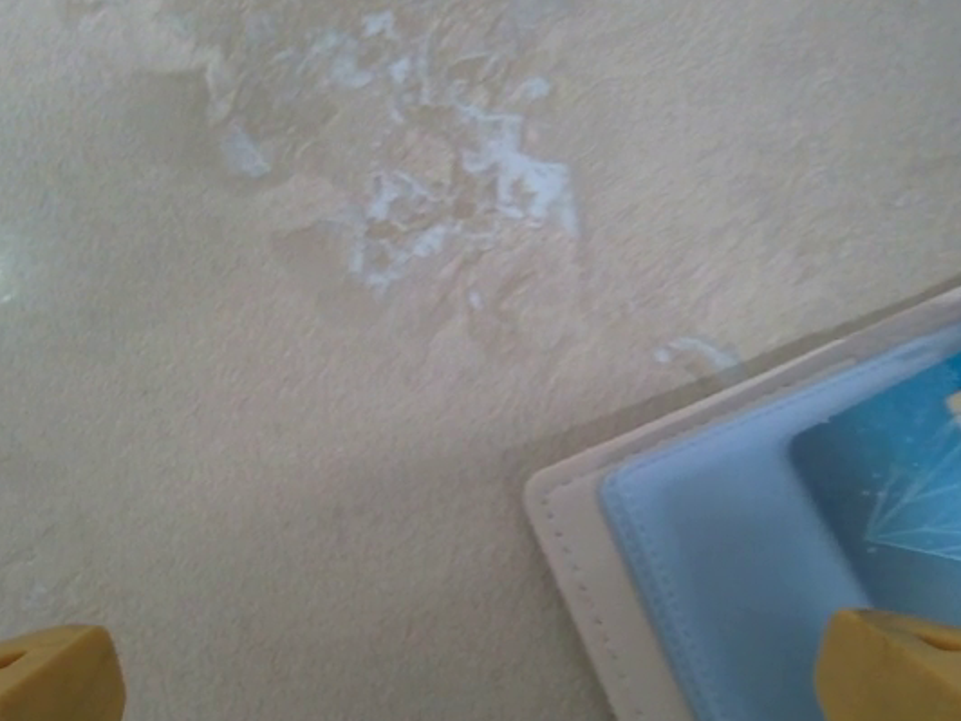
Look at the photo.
gripper-frame in-plane fingertip move to the blue card seen at x=922, y=476 - right: 7 centimetres, up: 1 centimetre
the blue card seen at x=922, y=476 depth from viewpoint - 11 centimetres
